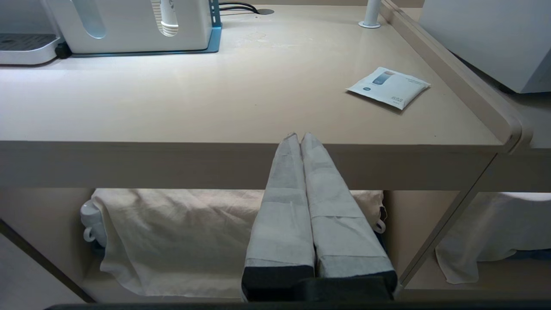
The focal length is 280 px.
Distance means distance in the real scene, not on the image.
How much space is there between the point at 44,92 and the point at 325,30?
0.599 metres

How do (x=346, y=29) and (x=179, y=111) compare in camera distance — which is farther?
(x=346, y=29)

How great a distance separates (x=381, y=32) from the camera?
70.0 cm

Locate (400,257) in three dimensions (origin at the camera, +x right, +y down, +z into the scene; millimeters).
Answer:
(306, 237, 684)

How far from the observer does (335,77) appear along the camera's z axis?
514 millimetres

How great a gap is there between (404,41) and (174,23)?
20.01 inches

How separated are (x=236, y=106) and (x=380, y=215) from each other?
1.609 feet

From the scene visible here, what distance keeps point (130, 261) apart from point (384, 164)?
677 mm

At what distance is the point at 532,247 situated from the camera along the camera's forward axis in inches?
28.70

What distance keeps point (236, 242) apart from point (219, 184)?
318mm

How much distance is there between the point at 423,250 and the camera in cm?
59.7

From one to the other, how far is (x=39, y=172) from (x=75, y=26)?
0.987 feet

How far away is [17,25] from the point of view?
587mm

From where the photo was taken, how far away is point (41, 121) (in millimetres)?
411

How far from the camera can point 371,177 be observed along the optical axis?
42.0 centimetres

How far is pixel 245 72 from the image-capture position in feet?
1.728

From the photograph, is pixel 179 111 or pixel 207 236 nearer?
pixel 179 111

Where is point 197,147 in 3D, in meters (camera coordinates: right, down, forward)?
(-0.104, -0.016, 0.380)

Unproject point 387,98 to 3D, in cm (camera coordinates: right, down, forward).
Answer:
(17.8, -9.8, 44.7)

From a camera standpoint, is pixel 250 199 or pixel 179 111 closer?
pixel 179 111

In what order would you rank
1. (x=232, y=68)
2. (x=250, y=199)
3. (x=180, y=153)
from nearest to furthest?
(x=180, y=153), (x=232, y=68), (x=250, y=199)

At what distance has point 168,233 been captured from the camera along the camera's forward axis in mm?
717

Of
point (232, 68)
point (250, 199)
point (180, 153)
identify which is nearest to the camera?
point (180, 153)
